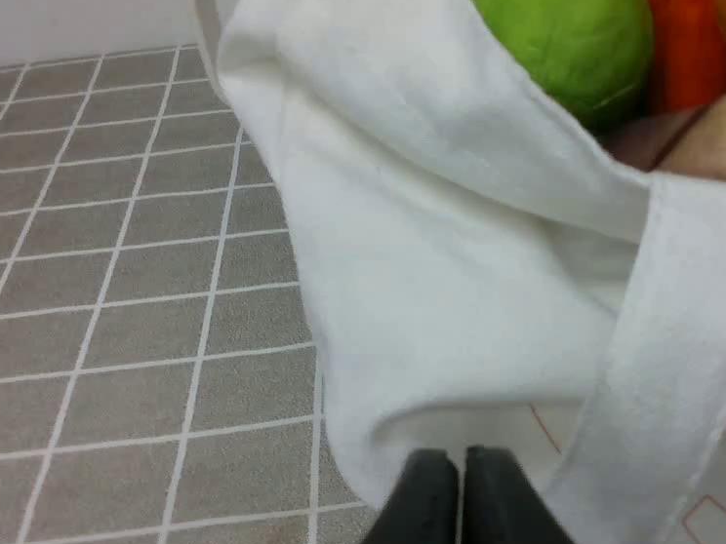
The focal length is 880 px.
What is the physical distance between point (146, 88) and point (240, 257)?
18.4 centimetres

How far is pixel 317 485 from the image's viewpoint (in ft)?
0.978

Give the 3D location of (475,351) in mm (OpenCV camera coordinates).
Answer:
(22, 15, 168)

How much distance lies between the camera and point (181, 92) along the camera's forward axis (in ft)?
1.721

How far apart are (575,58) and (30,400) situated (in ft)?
0.827

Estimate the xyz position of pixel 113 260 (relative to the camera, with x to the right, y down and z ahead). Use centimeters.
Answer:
(-11.1, -0.5, 40.8)

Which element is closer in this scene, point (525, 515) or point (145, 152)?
point (525, 515)

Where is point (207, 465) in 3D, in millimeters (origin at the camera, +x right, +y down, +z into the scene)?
(-54, 67, 311)

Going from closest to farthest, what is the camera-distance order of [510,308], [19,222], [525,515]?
[525,515] < [510,308] < [19,222]

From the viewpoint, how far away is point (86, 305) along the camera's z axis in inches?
15.22

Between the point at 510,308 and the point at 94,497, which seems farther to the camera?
the point at 94,497

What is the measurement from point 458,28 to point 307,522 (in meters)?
0.179

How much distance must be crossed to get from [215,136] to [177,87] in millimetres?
66

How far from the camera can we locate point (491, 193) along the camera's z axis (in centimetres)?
16.6

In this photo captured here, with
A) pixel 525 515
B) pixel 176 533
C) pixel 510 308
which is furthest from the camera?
pixel 176 533

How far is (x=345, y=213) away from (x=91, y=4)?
0.425 metres

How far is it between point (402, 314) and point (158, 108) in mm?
372

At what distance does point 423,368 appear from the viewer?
17.2 cm

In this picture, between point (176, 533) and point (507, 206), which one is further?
point (176, 533)

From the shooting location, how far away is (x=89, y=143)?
1.609 ft

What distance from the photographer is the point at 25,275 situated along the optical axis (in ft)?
1.337

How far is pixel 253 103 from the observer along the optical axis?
21.1cm

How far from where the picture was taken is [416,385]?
0.564 ft
